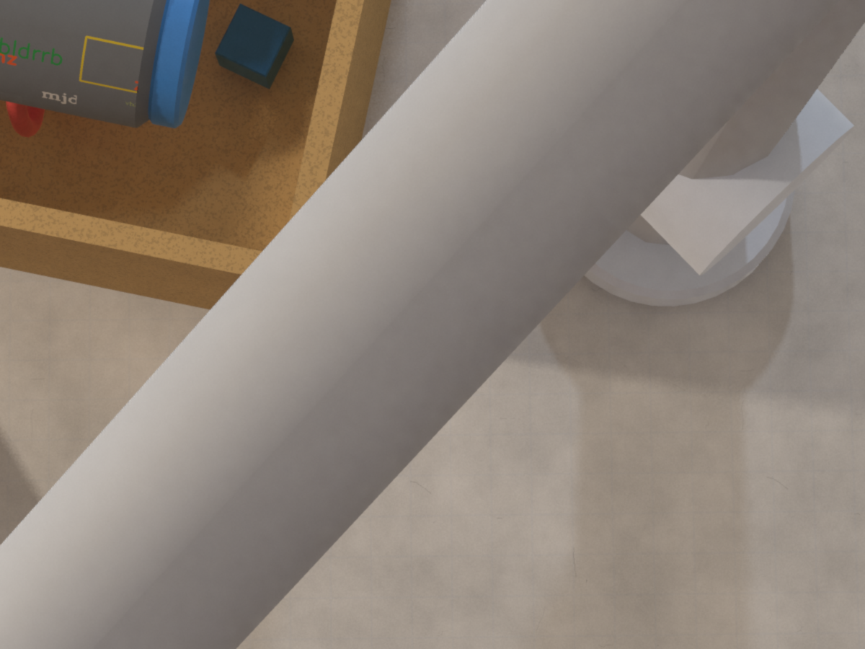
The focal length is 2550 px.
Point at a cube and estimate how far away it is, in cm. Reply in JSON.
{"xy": [254, 46], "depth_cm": 134.5}
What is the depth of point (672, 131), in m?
0.737
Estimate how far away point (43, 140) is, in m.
1.370
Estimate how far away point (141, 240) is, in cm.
119.4
